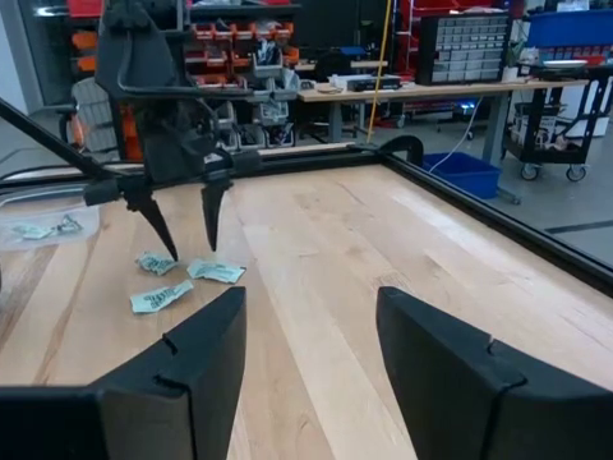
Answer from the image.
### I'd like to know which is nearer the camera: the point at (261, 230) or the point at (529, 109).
The point at (261, 230).

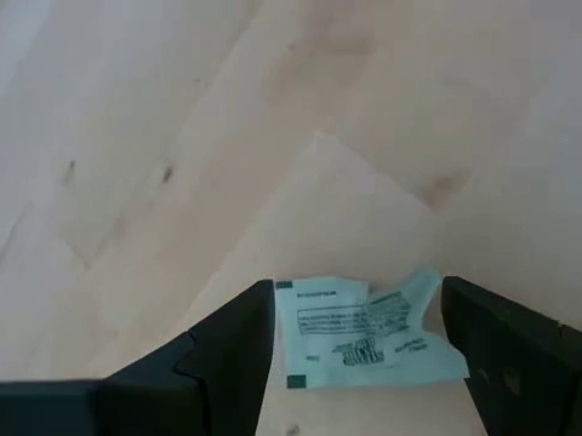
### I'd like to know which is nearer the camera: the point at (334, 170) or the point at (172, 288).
The point at (334, 170).

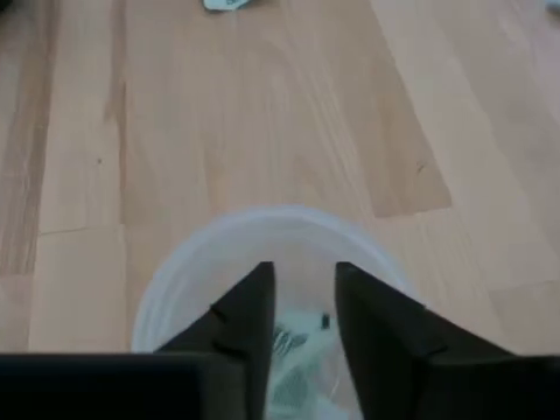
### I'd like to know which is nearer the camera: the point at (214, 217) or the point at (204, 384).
The point at (204, 384).

